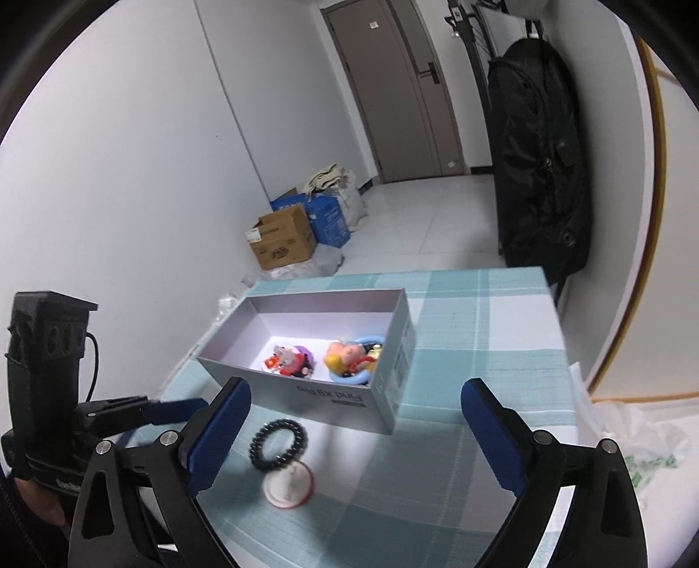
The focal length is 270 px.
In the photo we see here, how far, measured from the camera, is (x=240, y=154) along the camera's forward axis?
111.8cm

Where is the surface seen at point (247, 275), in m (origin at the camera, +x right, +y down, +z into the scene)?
(-0.528, -0.133, 1.224)

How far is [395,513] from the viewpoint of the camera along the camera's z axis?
0.130 meters

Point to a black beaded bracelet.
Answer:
[280, 423]

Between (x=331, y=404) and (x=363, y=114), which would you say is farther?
(x=363, y=114)

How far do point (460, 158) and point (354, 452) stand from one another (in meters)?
2.465

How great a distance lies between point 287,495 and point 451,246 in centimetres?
121.6

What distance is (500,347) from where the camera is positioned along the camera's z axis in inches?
8.15

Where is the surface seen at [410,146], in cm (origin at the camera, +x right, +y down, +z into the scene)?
(48.5, -142.1, 211.1)

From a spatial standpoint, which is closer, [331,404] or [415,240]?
[331,404]

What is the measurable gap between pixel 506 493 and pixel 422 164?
2.550 meters

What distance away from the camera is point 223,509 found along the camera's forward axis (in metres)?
0.149

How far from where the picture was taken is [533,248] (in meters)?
0.373

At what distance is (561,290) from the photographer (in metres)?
0.479

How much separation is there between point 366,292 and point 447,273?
0.140 m

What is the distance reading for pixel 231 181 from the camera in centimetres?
110.4

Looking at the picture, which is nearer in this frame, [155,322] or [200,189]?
[155,322]

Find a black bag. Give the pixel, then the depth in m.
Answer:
(542, 153), 0.267 m

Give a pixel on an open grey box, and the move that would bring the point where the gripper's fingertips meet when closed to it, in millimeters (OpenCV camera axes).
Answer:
[332,402], offset (-17, 29, 40)

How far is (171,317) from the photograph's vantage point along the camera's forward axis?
2.953ft
